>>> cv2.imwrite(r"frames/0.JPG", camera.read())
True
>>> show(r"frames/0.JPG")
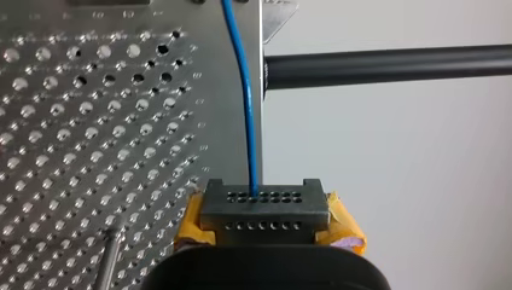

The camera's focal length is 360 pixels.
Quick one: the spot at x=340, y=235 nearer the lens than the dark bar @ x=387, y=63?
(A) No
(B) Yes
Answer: B
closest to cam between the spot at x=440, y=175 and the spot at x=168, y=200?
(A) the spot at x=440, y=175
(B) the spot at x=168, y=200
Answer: B
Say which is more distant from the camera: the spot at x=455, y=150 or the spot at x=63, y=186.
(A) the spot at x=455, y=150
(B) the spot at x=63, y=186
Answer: A
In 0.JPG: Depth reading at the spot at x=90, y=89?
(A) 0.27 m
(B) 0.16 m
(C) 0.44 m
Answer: A
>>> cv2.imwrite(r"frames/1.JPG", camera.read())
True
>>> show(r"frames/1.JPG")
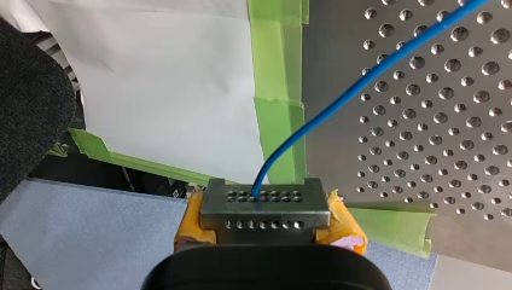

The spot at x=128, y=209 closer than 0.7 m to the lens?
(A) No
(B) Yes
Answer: B
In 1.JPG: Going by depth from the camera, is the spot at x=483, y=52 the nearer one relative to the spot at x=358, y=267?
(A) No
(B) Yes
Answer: A
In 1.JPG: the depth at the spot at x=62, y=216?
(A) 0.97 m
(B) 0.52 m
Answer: B
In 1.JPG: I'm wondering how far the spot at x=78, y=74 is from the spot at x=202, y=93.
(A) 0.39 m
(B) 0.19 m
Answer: B
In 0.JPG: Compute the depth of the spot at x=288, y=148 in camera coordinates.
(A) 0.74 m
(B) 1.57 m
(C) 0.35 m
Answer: A
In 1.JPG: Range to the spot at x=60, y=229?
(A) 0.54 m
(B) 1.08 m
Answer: A
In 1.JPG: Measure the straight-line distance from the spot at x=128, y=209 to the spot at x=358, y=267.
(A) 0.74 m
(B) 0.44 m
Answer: B
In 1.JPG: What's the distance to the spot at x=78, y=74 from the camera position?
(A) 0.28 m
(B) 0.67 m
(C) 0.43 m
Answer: C
